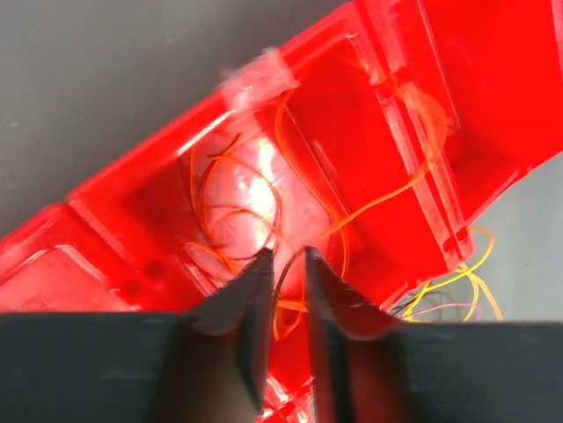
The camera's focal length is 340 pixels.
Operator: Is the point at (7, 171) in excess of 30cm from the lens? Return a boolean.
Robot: false
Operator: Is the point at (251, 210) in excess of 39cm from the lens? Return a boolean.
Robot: false
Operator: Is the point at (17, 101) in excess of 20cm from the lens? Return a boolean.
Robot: false
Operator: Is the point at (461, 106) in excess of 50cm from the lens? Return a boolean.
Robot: false
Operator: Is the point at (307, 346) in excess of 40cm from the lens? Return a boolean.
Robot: false
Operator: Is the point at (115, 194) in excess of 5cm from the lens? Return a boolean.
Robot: true
